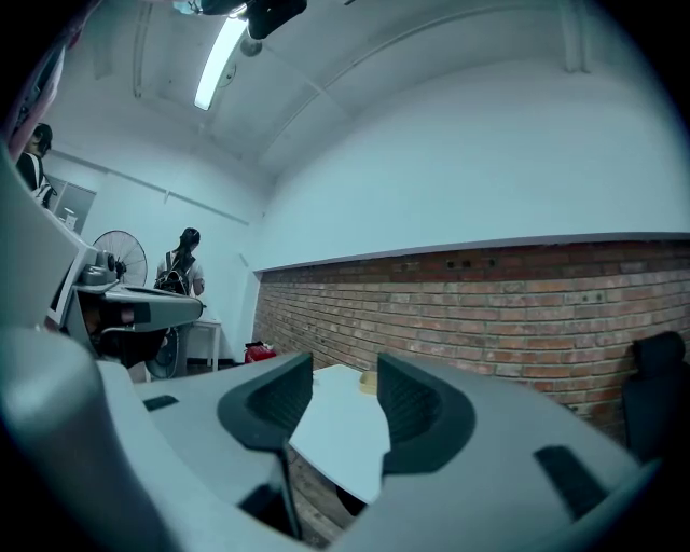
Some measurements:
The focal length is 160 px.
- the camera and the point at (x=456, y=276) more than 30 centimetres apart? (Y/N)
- Y.
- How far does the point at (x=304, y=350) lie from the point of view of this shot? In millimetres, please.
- 1238 millimetres.
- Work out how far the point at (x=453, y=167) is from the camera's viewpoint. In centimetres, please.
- 62.3 centimetres.
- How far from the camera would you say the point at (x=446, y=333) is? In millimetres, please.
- 644 millimetres.
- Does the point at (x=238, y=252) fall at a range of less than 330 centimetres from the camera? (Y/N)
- Y.
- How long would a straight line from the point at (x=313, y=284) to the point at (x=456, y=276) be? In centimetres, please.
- 105.2 centimetres.
